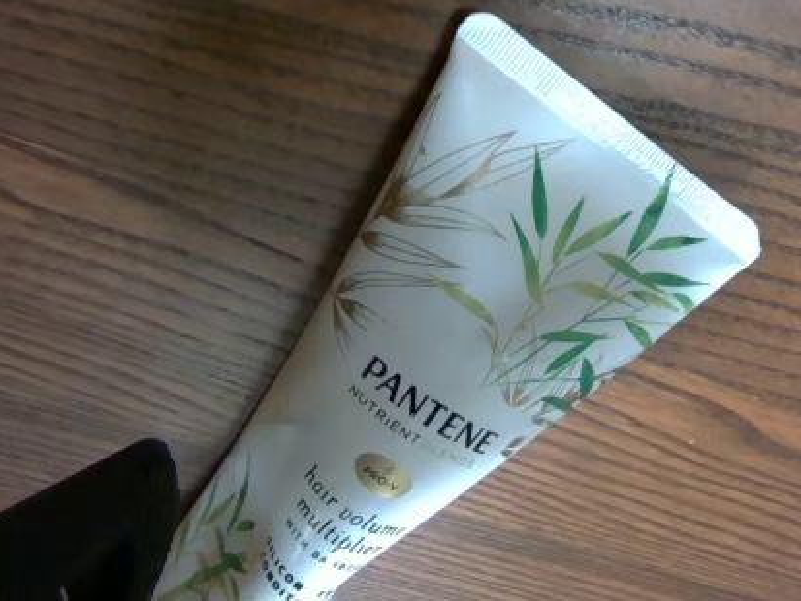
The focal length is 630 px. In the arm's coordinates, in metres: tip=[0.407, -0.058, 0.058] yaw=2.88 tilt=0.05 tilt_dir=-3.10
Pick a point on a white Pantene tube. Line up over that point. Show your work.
White Pantene tube: pixel (544, 245)
Where the gripper would land: (480, 353)
Offset right in the picture: about 0.014 m
Offset up in the picture: about 0.019 m
Picture right, in the arm's axes = (cos(yaw), sin(yaw)) = (cos(2.88), sin(2.88)) = (-0.966, 0.259)
Picture up, in the arm's axes = (-sin(yaw), cos(yaw)) = (-0.259, -0.966)
Move = offset right * picture right + offset up * picture up = 0.014 * (-0.966, 0.259) + 0.019 * (-0.259, -0.966) = (-0.018, -0.015) m
Target = tip + move = (0.407, -0.058) + (-0.018, -0.015) = (0.389, -0.073) m
Length of the move = sqrt((-0.018)^2 + (-0.015)^2) = 0.023 m
Lined up to begin with (within 0.02 m)? 0.023 >= 0.02, so no
